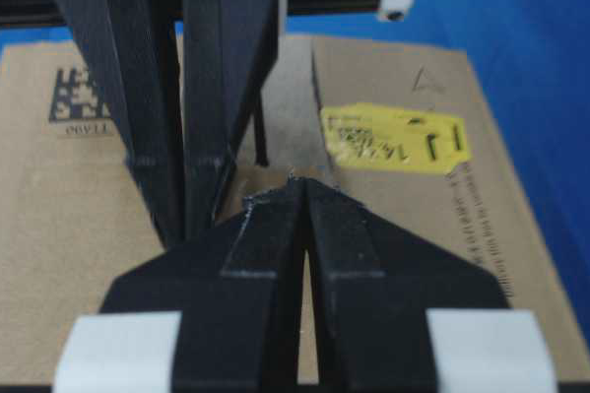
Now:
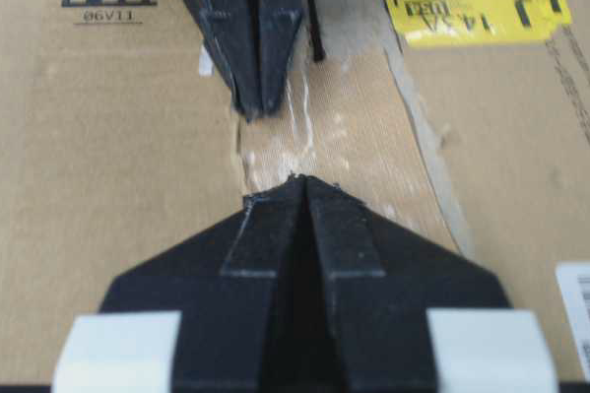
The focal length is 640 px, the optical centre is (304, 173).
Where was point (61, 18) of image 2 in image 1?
[47, 132]
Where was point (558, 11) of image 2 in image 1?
[460, 149]
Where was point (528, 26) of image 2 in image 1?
[435, 159]
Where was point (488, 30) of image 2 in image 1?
[403, 159]
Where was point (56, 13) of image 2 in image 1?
[43, 127]
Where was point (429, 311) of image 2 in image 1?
on the gripper
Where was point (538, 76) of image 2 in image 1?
[440, 201]
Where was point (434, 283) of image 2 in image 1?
on the gripper
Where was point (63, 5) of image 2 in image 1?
[50, 120]
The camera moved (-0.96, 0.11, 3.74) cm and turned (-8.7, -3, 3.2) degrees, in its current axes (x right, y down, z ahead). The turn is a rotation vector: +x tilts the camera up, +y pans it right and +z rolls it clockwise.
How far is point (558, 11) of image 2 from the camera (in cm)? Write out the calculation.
Match in image 1: (460, 149)
Lens distortion: small
With the camera's turn undone = (460, 149) rotated by (8.7, 3, -3.2) degrees = (495, 39)
Disparity in x = 495 - 558 = -63 px
Pixels from centre = 495 - 304 = 191 px
Depth = (focal length · move right - pixels from centre · move ahead) / disparity = (640 · (-0.96) - 191 · 3.74) / (-63) = (-614.4 - 714.34) / (-63) = -1328.74 / (-63) = 21.1 cm
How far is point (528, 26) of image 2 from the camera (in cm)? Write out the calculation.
Match in image 1: (435, 159)
Lens distortion: small
With the camera's turn undone = (435, 159) rotated by (8.7, 3, -3.2) degrees = (469, 51)
Disparity in x = 469 - 528 = -59 px
Pixels from centre = 469 - 304 = 165 px
Depth = (focal length · move right - pixels from centre · move ahead) / disparity = (640 · (-0.96) - 165 · 3.74) / (-59) = (-614.4 - 617.1) / (-59) = -1231.5 / (-59) = 20.9 cm
